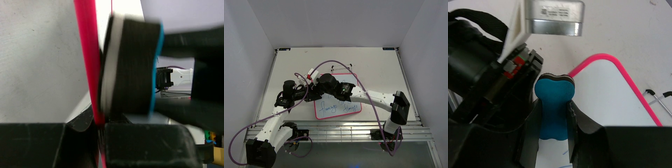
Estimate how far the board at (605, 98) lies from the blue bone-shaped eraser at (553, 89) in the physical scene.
68 mm.
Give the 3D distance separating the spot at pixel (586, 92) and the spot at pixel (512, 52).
91 mm.
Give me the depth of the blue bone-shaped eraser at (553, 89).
129 mm.
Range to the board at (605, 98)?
160 mm.
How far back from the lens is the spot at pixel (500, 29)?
110 mm.
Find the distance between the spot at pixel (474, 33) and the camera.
121 mm.
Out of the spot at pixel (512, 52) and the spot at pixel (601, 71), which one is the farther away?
The spot at pixel (601, 71).
